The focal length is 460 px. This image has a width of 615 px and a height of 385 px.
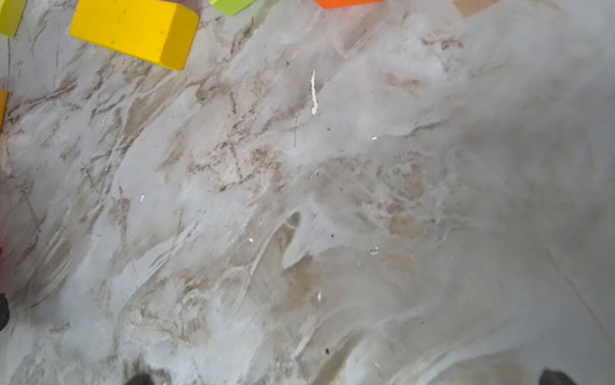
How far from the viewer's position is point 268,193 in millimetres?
202

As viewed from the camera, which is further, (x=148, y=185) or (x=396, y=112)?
(x=148, y=185)

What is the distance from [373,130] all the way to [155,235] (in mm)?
124

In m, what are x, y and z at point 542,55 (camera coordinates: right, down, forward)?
(0.078, -0.042, 0.142)

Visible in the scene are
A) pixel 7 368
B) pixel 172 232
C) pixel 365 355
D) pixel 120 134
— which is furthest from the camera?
pixel 7 368

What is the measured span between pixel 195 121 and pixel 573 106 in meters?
0.168

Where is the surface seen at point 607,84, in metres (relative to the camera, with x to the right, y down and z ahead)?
(0.092, -0.031, 0.131)

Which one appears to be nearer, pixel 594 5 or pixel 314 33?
pixel 594 5

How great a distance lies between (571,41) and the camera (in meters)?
0.137

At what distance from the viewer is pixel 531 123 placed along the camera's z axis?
0.469ft

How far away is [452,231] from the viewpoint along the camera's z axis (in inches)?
6.11

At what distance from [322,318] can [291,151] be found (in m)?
0.064

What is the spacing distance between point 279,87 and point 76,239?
151 millimetres

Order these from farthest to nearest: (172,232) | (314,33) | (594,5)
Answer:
(172,232) → (314,33) → (594,5)

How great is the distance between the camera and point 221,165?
21.9 cm

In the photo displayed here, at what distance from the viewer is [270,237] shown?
0.199 metres

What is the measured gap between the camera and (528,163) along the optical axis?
0.143 metres

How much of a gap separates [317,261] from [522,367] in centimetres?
7.9

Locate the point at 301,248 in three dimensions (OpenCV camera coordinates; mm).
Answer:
(-2, 20, 189)

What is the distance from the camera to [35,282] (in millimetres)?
292

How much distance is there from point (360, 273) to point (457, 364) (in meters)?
0.043

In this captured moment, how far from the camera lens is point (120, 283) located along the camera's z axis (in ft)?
0.817
